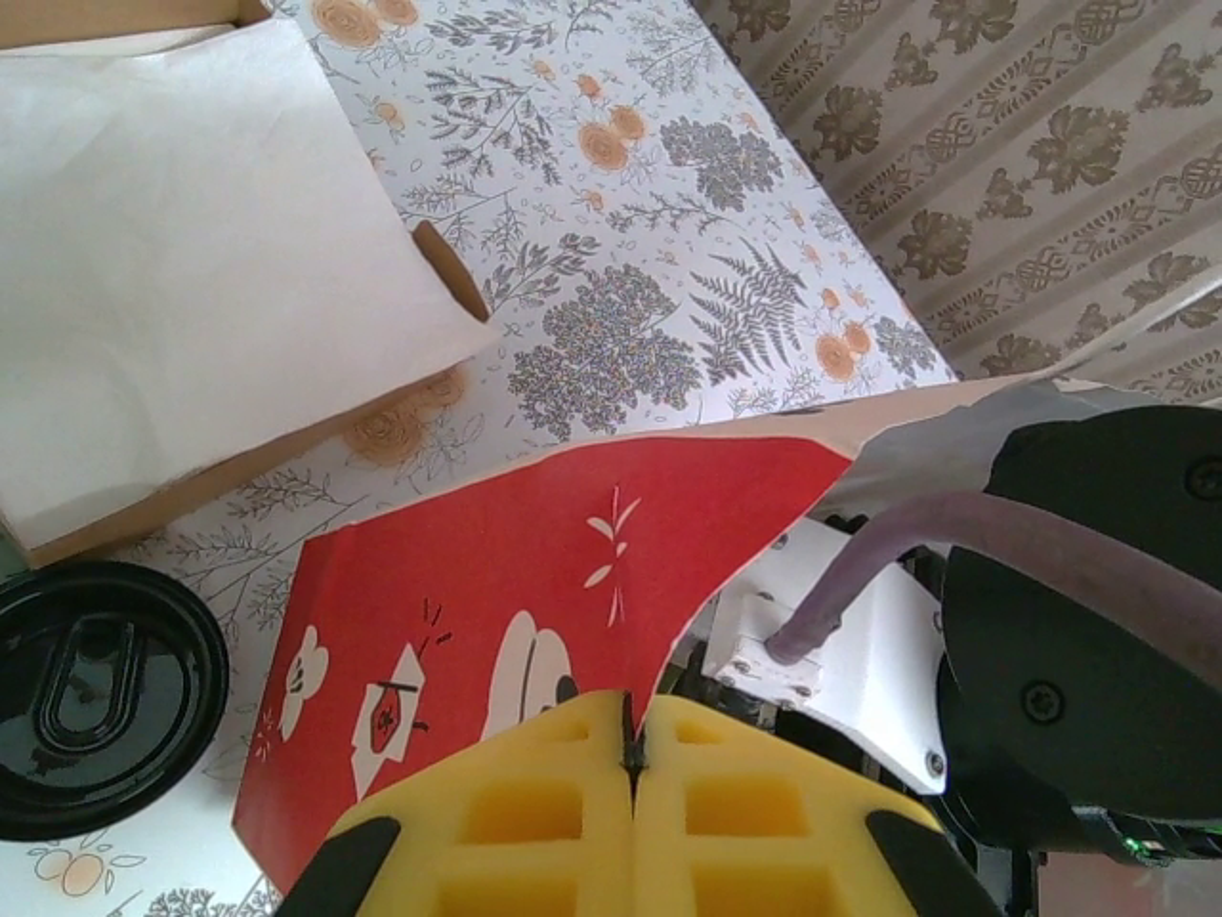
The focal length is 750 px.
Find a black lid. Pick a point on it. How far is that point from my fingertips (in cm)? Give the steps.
Where the fingertips would meet: pixel (631, 732), depth ≈ 9.4 cm
Black lid: pixel (111, 650), depth ≈ 27.0 cm
Ahead = object depth - fingertip depth = 27.0 - 9.4 = 17.6 cm
Right of the fingertips ≈ -18.7 cm
Down from the fingertips ≈ 3.6 cm
Total distance = √(ahead² + right² + down²) = √(17.6² + (-18.7)² + 3.6²) = 25.9 cm
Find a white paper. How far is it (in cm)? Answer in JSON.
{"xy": [218, 281], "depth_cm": 30.6}
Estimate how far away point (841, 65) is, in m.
0.68
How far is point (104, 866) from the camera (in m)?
0.26
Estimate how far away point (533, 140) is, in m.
0.50
